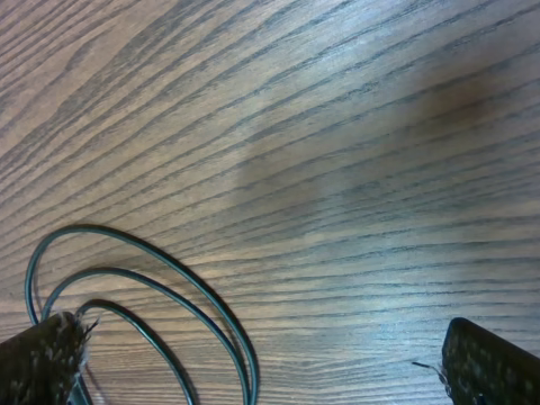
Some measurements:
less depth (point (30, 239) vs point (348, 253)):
point (348, 253)
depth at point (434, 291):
0.160m
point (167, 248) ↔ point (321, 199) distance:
0.093m
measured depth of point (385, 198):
0.152m
